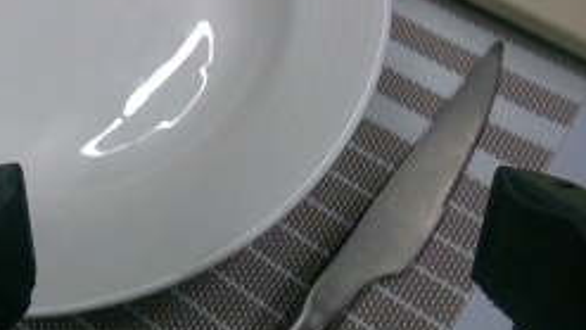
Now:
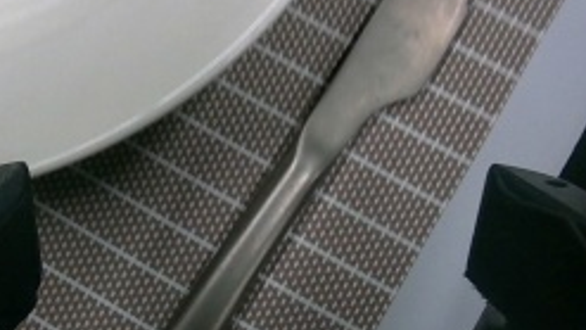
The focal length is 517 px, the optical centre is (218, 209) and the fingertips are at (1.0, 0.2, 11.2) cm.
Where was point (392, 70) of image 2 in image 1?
[383, 251]
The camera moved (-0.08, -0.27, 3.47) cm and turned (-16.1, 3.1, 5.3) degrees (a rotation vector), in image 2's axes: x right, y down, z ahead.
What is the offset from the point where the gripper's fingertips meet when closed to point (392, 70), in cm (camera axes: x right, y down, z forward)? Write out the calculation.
Same point in image 1: (383, 251)
Lens distortion: small
Corrected for the turn = (383, 251) rotated by (16.1, -3.1, -5.3) degrees = (352, 90)
Disparity in x = 352 - 392 = -40 px
Pixels from centre = 352 - 218 = 134 px
Depth = (focal length * move right - pixels from centre * move ahead) / disparity = (517 * (-0.08) - 134 * 3.47) / (-40) = (-41.36 - 464.98) / (-40) = -506.34 / (-40) = 12.7 cm
Right of the camera = (x - centre x) * depth / focal length = (392 - 218) * 12.7 / 517 = 4.3 cm
Down from the camera = (y - centre y) * depth / focal length = (70 - 209) * 12.7 / 517 = -3.4 cm
From the fingertips = (right, down, depth) - fingertips = (4.3, -3.4, 12.7) - (1.0, 0.2, 11.2) = (3.3, -3.6, 1.5) cm
If I closed now, would that point be between the fingertips? no
